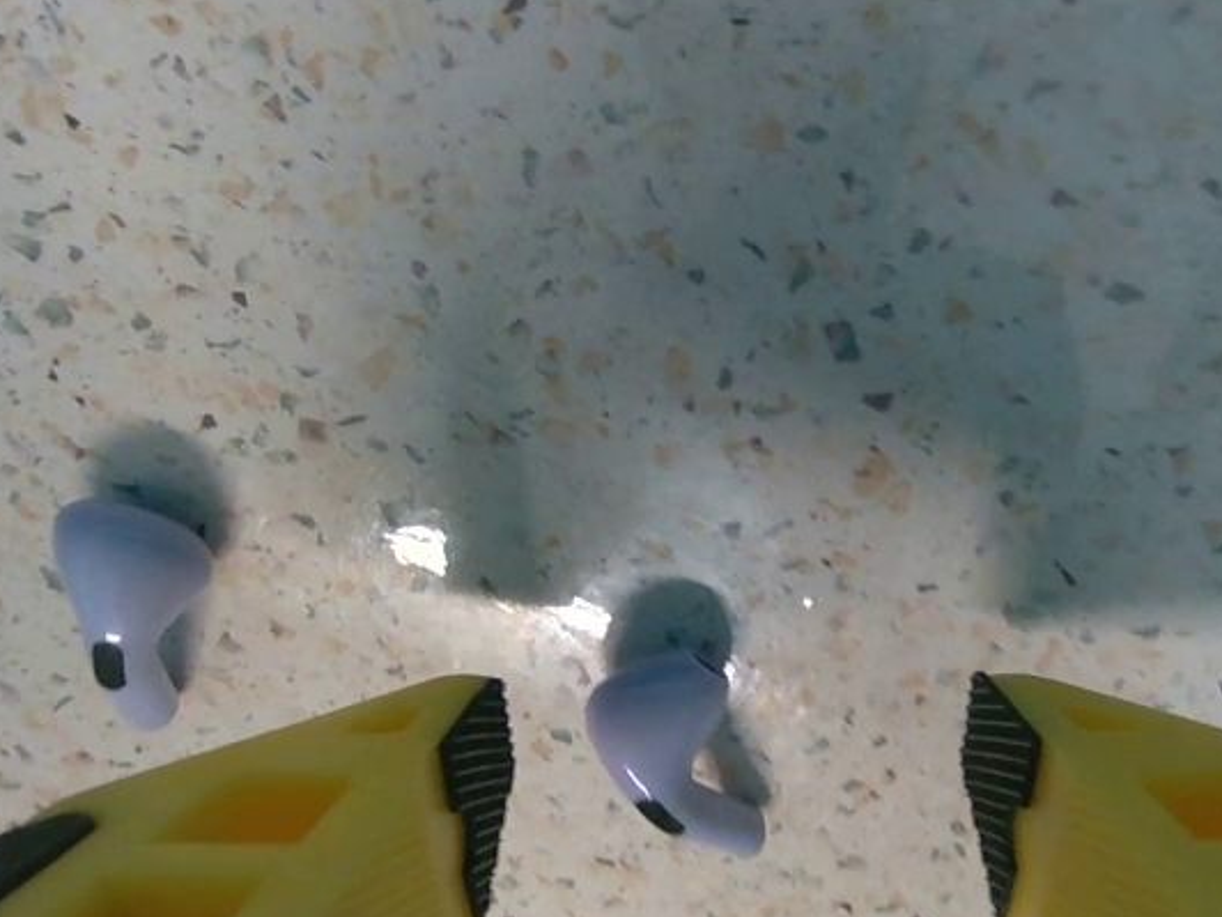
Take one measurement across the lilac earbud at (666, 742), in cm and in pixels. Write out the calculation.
Physical size ≈ 2.2 cm
Edge pixels: (645, 658), (691, 836)
Size in the image = √((691 - 645)² + (836 - 658)²) = 184 px
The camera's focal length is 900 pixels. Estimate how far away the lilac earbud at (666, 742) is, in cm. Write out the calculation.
Depth = focal length × physical size / size in the image = 900 × 2.2 / 184 = 10.8 cm
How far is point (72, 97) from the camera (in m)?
0.087
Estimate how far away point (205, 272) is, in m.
0.093
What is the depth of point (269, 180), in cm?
8.9
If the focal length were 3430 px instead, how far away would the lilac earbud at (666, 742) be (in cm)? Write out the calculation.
Depth = focal length × physical size / size in the image = 3430 × 2.2 / 184 = 41.0 cm
